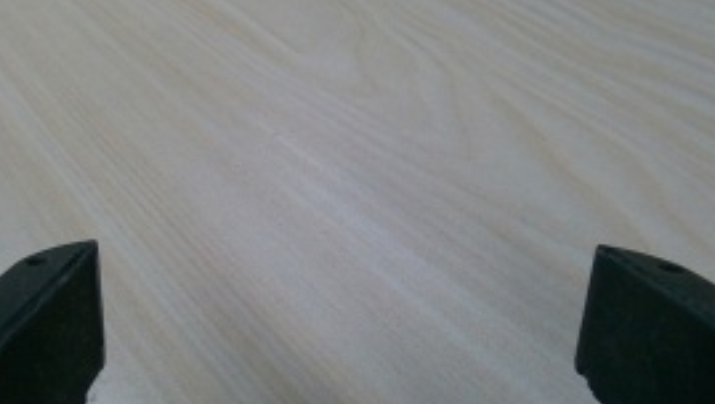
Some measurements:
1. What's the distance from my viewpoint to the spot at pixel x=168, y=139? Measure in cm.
~18.4 centimetres
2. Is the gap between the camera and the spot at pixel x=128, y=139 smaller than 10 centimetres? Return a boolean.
false
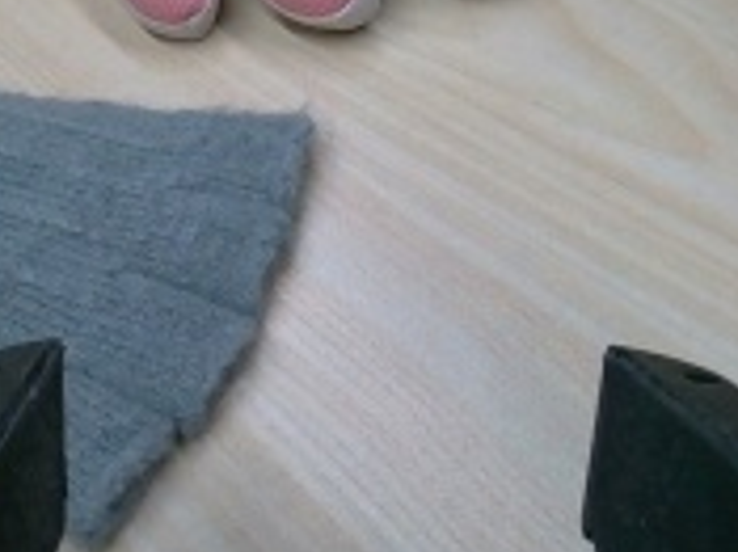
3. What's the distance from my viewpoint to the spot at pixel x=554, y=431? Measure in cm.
~15.4 centimetres
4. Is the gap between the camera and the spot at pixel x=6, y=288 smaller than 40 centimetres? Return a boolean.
true
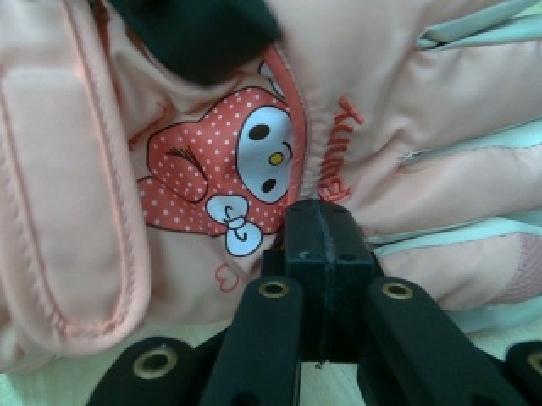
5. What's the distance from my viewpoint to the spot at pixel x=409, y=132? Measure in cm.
~8.9 centimetres
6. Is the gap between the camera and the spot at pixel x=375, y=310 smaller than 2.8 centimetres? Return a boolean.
false
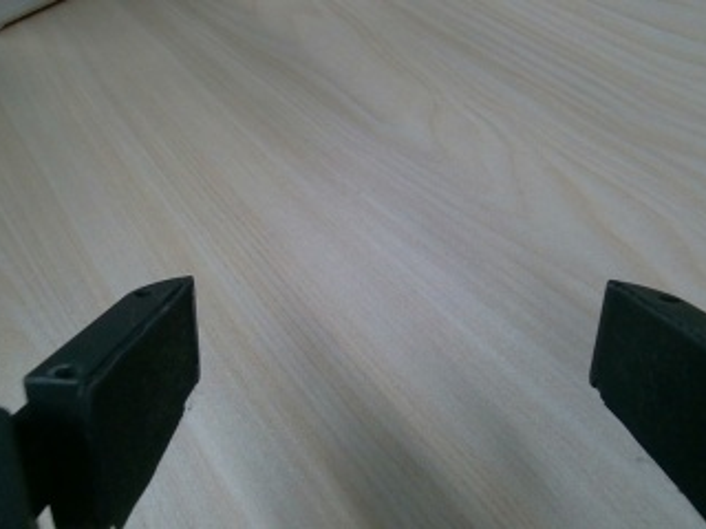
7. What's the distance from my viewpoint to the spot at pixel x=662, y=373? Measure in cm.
~7.3 centimetres
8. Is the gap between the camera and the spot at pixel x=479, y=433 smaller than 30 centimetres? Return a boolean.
true
